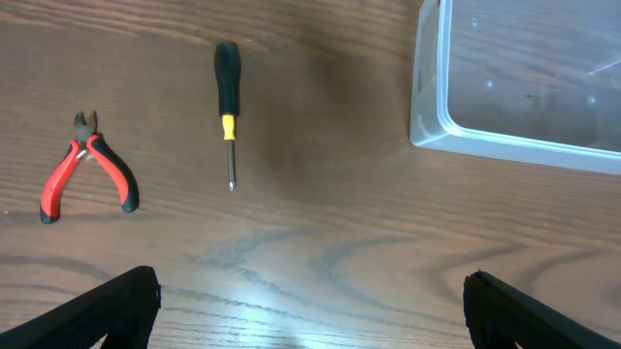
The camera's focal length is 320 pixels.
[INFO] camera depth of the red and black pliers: 31 cm
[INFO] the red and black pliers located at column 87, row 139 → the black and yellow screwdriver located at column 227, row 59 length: 16 cm
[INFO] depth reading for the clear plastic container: 35 cm
